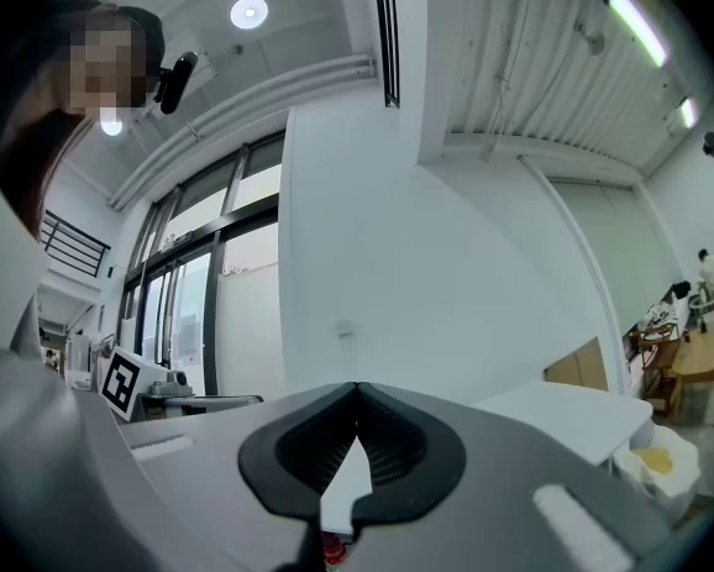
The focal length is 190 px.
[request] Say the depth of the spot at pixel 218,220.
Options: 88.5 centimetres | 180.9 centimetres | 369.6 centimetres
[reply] 180.9 centimetres
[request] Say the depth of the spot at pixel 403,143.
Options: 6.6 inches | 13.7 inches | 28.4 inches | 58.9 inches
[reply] 58.9 inches
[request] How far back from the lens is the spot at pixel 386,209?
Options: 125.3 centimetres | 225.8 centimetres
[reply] 125.3 centimetres
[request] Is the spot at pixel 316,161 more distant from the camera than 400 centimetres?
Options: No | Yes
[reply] No
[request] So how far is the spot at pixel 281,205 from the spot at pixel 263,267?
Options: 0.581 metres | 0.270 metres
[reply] 0.581 metres
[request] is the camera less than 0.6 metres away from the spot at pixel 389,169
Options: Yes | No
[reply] No
